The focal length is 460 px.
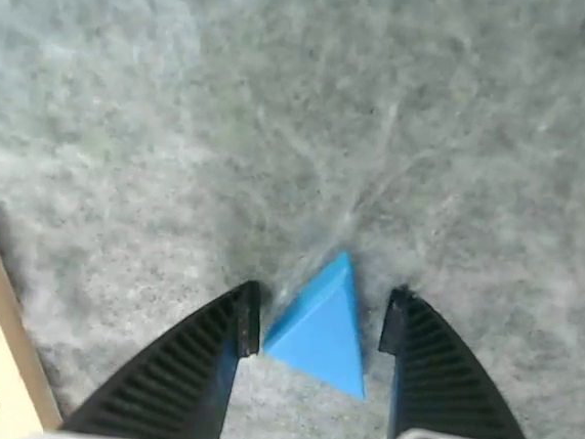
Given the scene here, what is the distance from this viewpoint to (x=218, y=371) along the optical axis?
9.9 centimetres

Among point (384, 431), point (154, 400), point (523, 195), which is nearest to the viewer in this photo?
point (154, 400)

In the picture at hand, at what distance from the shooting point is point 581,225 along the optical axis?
0.111 metres

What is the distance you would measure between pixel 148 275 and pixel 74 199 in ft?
0.087

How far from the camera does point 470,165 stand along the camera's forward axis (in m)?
0.104

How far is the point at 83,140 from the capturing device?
0.103 metres

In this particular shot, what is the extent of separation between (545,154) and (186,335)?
87 mm

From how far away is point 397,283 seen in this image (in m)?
0.120

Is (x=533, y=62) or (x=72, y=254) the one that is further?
(x=72, y=254)

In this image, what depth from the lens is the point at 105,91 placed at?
0.098 m

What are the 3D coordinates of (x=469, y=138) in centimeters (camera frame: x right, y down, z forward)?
(3.8, -1.7, 10.1)

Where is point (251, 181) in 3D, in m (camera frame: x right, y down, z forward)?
(-0.009, -0.009, 0.107)

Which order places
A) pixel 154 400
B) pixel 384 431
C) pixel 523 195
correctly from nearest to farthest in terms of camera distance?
pixel 154 400 < pixel 523 195 < pixel 384 431

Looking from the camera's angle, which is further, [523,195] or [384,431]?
[384,431]

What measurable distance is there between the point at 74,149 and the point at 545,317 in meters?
0.124

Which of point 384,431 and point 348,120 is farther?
point 384,431

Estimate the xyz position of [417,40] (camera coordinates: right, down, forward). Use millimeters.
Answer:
(24, -35, 92)

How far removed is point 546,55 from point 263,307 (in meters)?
0.086

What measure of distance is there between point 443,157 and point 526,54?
0.081 ft

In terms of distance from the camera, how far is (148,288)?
0.122 meters

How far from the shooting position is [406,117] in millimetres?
99

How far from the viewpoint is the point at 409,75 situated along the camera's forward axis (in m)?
0.095
